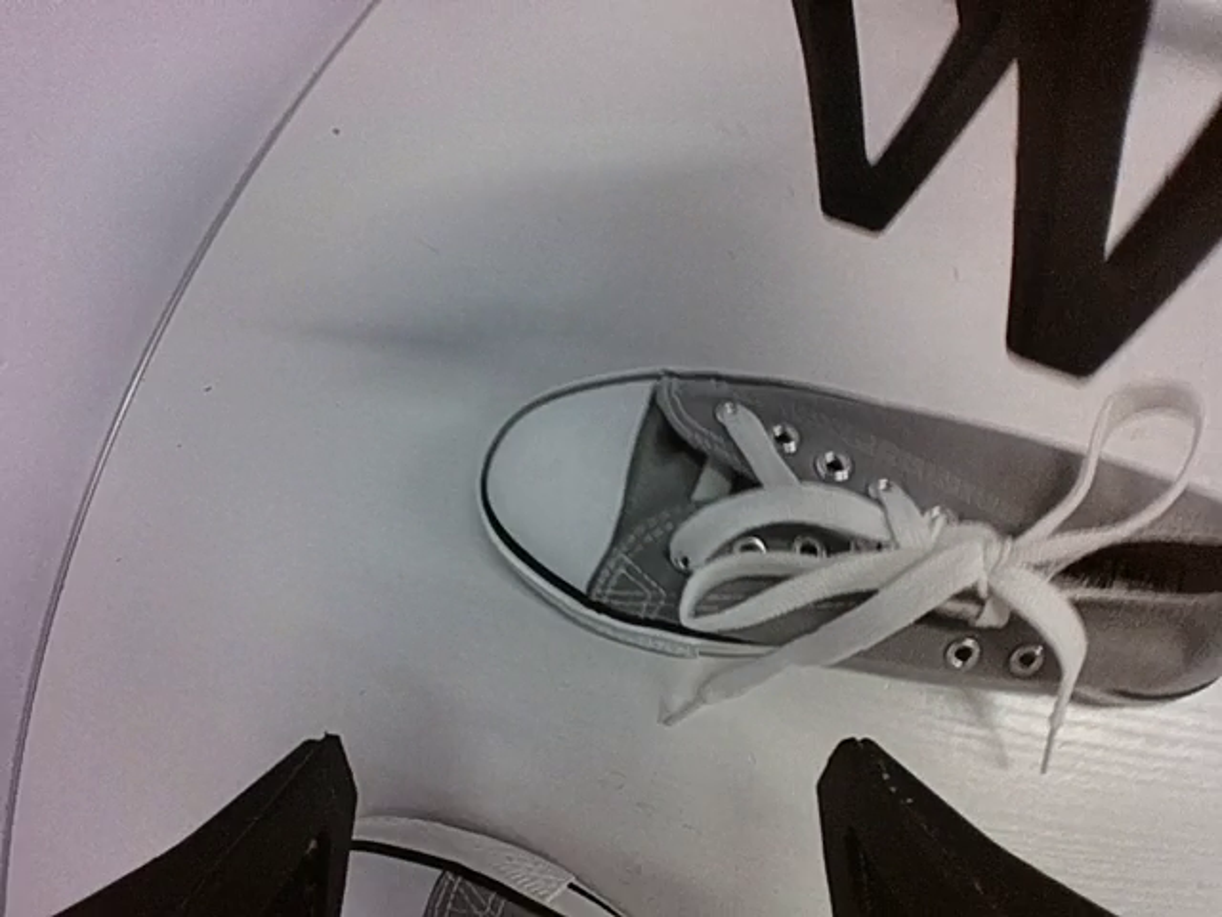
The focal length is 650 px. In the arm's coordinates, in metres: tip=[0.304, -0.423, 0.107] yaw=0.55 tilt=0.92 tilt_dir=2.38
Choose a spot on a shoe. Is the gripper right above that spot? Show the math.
Shoe: at (909, 530)
Going straight down, the gripper lands at: (709, 750)
Offset right in the picture ≈ 0.059 m
Offset up in the picture ≈ 0.047 m
Picture right, in the arm's axes = (cos(yaw), sin(yaw)) = (cos(0.55), sin(0.55)) = (0.853, 0.523)
Picture up, in the arm's axes = (-sin(yaw), cos(yaw)) = (-0.523, 0.853)
Move = offset right × picture right + offset up × picture up = 0.059 × (0.853, 0.523) + 0.047 × (-0.523, 0.853) = (0.026, 0.071) m
Target = tip + move = (0.304, -0.423) + (0.026, 0.071) = (0.330, -0.352) m
Length of the move = √(0.026² + 0.071²) = 0.076 m
Lined up (within 0.02 m)? 0.076 ≥ 0.02, so no
